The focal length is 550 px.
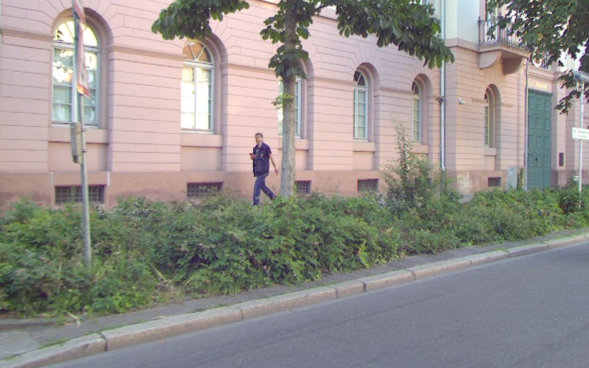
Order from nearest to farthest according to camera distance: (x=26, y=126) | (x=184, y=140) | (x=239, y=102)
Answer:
1. (x=26, y=126)
2. (x=184, y=140)
3. (x=239, y=102)

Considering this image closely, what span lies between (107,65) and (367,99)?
9.02 metres

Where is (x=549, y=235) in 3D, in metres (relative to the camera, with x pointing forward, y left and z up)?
(10.96, -4.97, -0.95)

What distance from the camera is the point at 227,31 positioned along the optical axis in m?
13.5

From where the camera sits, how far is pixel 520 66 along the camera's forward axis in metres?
21.9

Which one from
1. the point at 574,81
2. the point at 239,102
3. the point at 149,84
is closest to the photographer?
the point at 149,84

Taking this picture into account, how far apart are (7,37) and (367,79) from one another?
1113 centimetres

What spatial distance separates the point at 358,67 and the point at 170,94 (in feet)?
24.0

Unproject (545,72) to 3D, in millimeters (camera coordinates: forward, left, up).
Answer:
(26063, -11903, 5122)

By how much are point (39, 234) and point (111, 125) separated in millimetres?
6019

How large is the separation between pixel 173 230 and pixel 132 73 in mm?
6424

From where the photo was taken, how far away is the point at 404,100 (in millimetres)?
18556

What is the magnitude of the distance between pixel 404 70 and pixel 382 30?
37.2ft

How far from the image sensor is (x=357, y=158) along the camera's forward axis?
17453 mm

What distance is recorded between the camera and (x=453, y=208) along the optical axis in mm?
11358

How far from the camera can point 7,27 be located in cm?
1001

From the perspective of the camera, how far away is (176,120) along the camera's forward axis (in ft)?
41.5

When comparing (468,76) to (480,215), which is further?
(468,76)

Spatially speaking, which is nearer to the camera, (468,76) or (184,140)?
(184,140)

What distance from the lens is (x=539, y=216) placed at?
11510mm

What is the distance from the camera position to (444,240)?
9002 mm

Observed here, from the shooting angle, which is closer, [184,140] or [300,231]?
[300,231]

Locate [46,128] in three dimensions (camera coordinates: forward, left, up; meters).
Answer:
(10.70, 4.97, 1.06)
